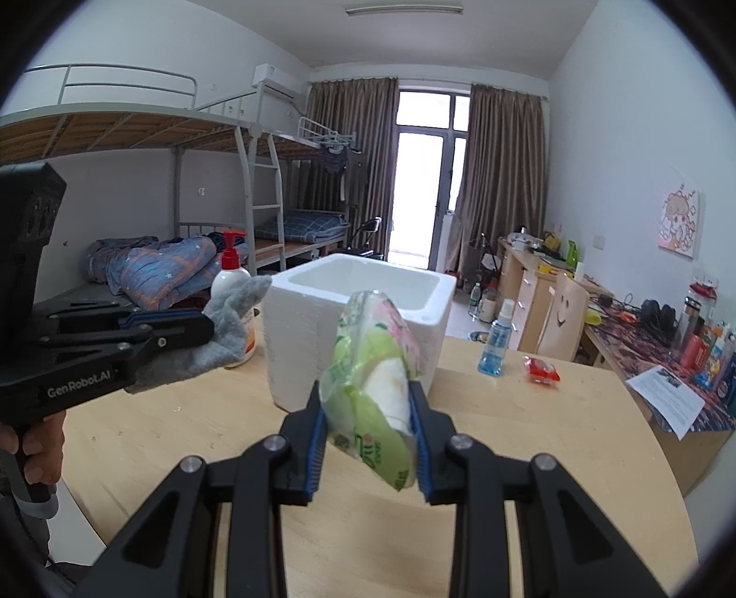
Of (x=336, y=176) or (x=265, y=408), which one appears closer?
(x=265, y=408)

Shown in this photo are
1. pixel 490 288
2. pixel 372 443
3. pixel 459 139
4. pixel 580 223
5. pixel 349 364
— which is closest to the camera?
pixel 372 443

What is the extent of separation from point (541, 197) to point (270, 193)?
3.487 m

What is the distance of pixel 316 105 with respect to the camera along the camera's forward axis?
3471 mm

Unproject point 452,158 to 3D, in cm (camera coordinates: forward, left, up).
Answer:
(336.1, -111.1, 187.9)

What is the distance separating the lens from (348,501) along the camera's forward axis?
218mm

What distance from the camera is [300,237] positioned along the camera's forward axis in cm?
306.2

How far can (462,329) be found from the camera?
240.6 cm

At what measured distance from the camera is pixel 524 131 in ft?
9.091

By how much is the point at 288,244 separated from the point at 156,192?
1.509 metres

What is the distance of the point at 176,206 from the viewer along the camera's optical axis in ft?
6.963

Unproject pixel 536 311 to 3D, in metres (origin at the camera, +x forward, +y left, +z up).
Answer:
(1.494, -1.001, -0.062)

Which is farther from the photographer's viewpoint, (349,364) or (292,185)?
(292,185)

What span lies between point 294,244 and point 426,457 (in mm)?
3064

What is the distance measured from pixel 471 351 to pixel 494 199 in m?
3.298

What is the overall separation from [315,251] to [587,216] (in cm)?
283.4

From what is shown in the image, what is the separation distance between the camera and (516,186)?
3.040 metres

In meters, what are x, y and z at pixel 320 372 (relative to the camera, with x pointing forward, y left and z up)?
(0.276, 0.047, -0.073)

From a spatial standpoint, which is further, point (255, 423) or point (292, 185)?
point (292, 185)

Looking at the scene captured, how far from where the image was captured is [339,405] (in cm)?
9.2

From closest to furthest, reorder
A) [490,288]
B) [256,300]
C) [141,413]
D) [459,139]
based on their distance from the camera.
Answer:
[256,300]
[141,413]
[490,288]
[459,139]

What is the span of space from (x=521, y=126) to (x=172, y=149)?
3903mm

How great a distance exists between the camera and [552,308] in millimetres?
1055
